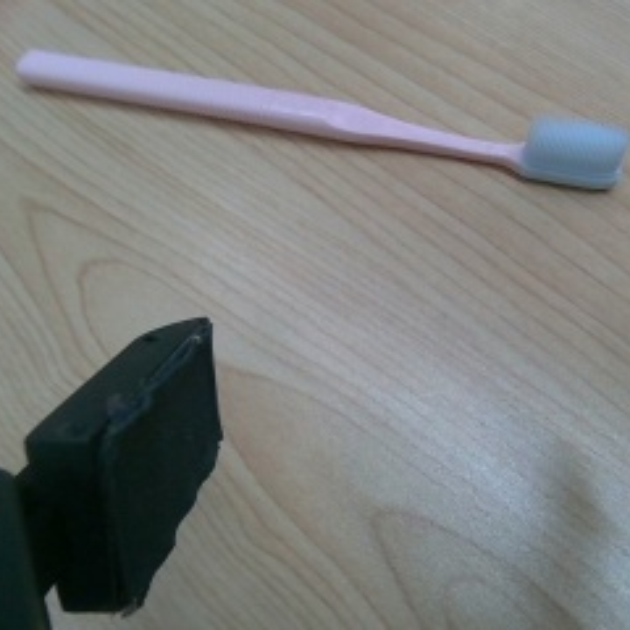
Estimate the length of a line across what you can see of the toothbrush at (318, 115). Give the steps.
Actual span ≈ 18.5 cm
Edges: (18, 73), (621, 159)
Apparent span = √((621 − 18)² + (159 − 73)²) = 609 px
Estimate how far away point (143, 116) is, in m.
0.177
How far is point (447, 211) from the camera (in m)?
0.160
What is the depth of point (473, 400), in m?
0.134
